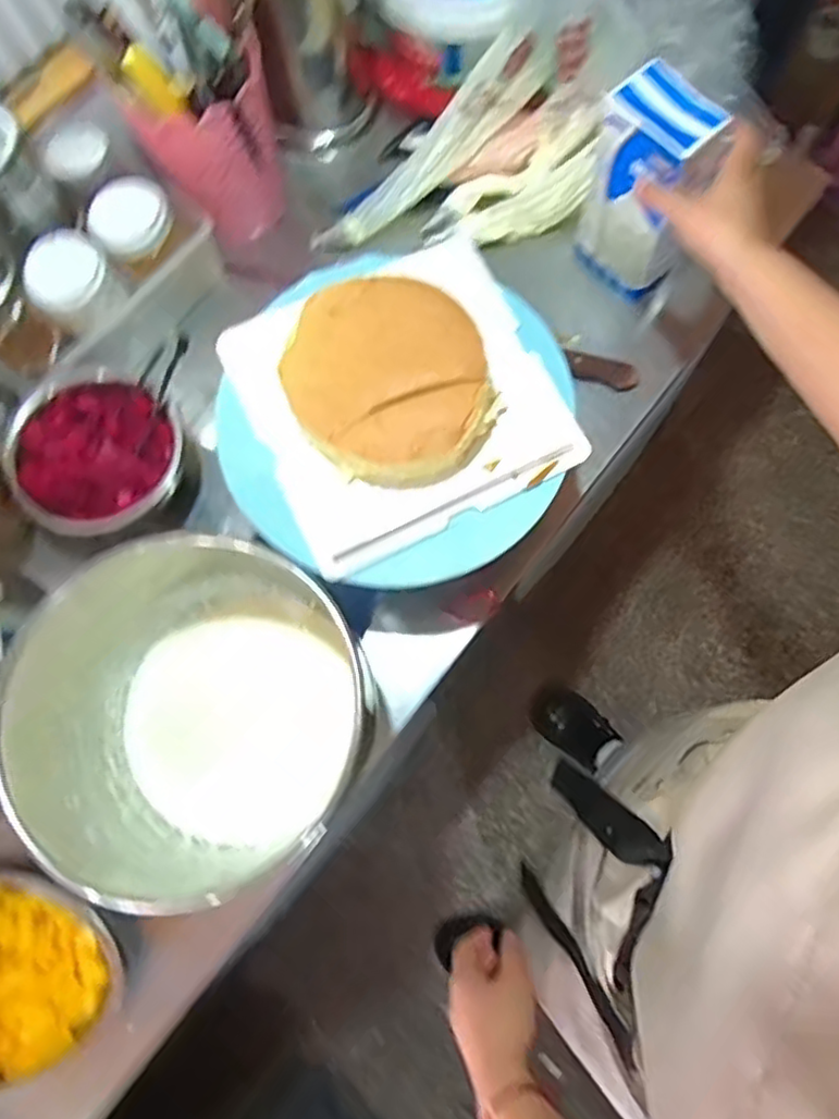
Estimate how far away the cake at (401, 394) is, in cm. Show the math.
Endpoints: (279, 382), (492, 382)
Physical size ≈ 16.5 cm
Size in pixels = 492 - 279 = 213 px
Focal length ≈ 700 px
Depth = focal length · physical size / size in pixels = 700 · 16.5 / 213 = 54.2 cm
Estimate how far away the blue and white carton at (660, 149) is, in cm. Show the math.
Endpoints: (685, 78), (595, 276)
Physical size ≈ 21.2 cm
Size in pixels = √((685 - 595)² + (276 - 78)²) = 217 px
Depth = focal length · physical size / size in pixels = 700 · 21.2 / 217 = 68.4 cm
